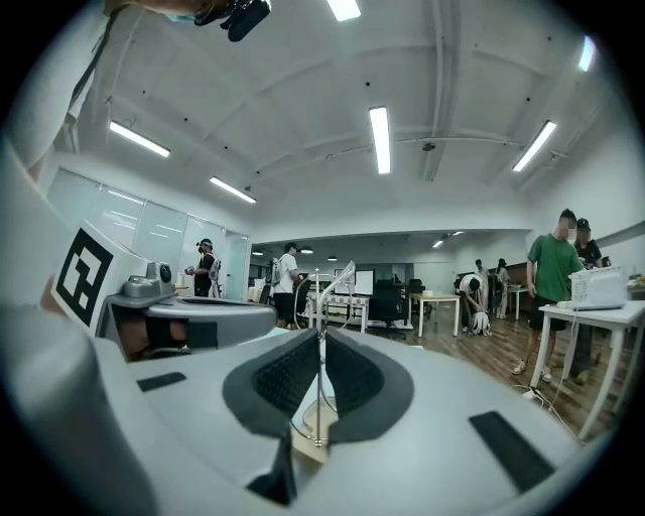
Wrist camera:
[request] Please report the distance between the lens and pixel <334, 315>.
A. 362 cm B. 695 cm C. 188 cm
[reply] A
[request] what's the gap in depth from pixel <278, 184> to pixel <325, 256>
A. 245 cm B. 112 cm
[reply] B
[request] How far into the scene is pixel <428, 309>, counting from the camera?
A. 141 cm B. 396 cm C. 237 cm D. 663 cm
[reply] B
